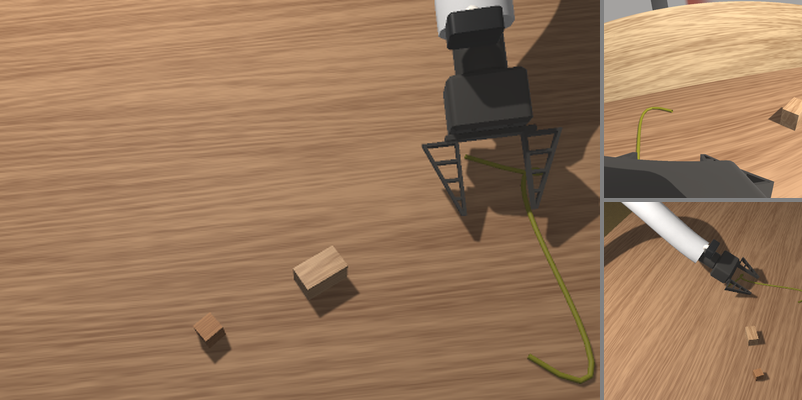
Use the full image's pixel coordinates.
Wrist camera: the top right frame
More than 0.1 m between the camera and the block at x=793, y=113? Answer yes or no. yes
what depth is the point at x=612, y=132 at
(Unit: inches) 9.7
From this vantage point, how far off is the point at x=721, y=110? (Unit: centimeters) 27.9
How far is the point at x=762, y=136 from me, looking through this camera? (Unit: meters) 0.211
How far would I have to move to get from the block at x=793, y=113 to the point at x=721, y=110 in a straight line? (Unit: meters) 0.121
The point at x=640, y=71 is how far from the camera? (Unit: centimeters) 63.8
